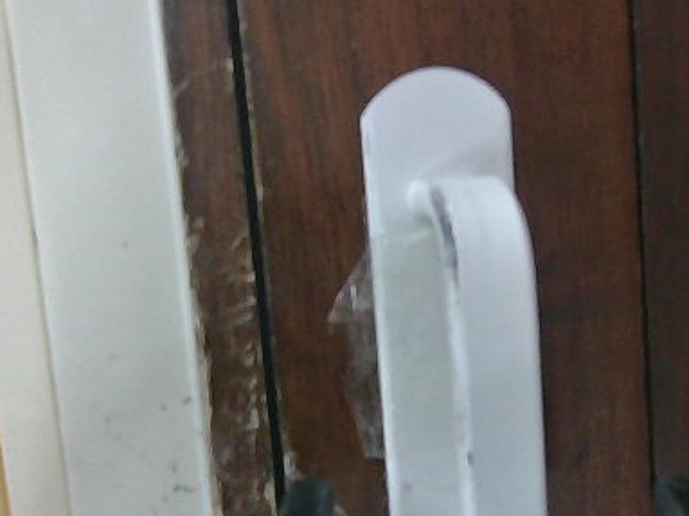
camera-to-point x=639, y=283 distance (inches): 7
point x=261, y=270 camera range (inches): 6
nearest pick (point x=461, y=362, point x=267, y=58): point x=461, y=362
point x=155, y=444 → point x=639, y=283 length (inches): 4
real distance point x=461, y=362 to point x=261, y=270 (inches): 2
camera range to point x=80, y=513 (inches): 7
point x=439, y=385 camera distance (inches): 6
